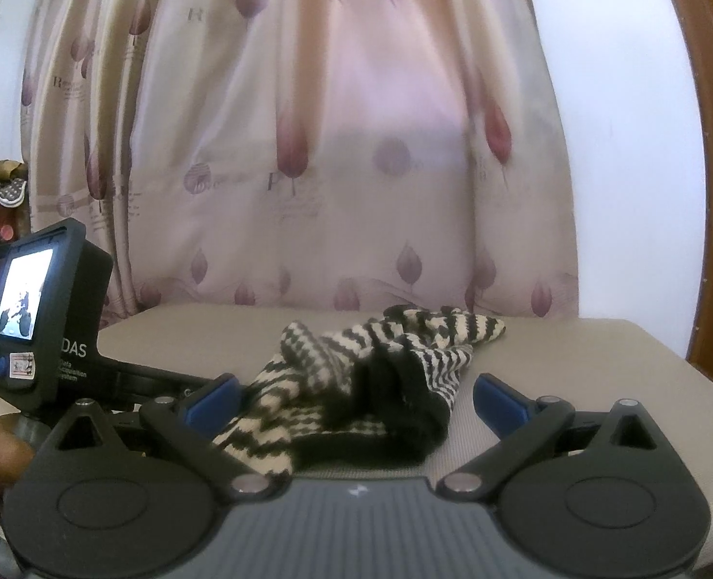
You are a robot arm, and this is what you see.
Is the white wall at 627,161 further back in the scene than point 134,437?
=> yes
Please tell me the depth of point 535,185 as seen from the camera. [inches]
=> ~26.0 inches
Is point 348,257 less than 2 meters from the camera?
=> yes
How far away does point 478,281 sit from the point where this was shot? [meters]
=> ~0.738 meters
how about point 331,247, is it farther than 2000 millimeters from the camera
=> no
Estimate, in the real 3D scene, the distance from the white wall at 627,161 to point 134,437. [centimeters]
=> ~89.2 centimeters
